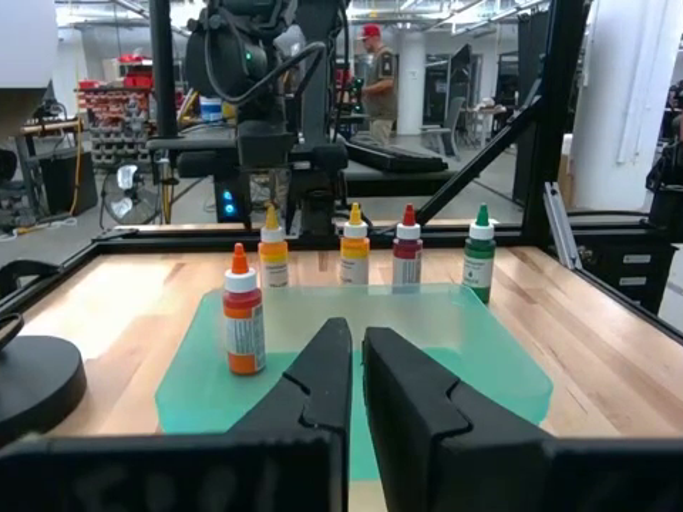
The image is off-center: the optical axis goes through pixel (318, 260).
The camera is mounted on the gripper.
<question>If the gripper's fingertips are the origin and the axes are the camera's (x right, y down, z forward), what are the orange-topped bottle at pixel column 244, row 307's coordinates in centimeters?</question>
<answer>(-7.8, 2.4, 31.3)</answer>
